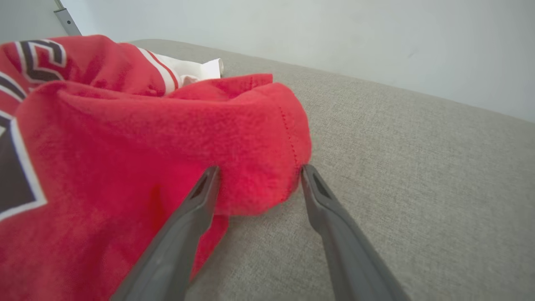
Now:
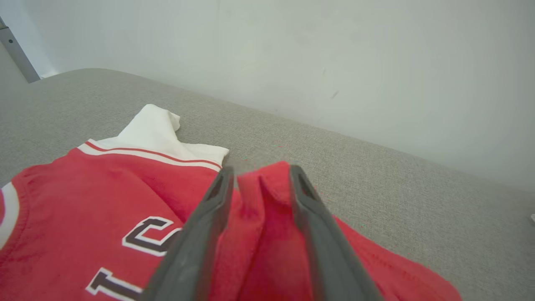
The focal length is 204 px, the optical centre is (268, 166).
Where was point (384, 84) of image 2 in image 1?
[489, 28]
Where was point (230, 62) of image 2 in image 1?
[290, 16]
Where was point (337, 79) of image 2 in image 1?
[425, 24]
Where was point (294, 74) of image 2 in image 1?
[369, 22]
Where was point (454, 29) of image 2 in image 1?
out of view
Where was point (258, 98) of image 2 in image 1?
[320, 56]
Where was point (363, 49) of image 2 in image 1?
out of view
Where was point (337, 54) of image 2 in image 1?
out of view
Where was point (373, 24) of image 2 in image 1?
out of view
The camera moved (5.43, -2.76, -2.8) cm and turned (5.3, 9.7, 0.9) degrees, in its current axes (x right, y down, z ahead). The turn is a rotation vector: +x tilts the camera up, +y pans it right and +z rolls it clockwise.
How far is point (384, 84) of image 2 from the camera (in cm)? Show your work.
Match in image 1: (489, 28)
Lens distortion: too large to triangulate
Depth ≈ 36.7 cm
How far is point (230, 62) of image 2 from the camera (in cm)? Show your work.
Match in image 1: (290, 16)
Lens distortion: small
Without the rotation = (290, 16) rotated by (-5.3, -9.7, -0.9) degrees = (253, 44)
Shift in x = 253 - 230 = 23 px
Pixels from centre = 253 - 268 = -15 px
Depth = (focal length * move right - pixels from centre * move ahead) / shift = (204 * 5.43 - (-15) * (-2.8)) / 23 = (1107.72 - 42) / 23 = 1065.72 / 23 = 46.3 cm
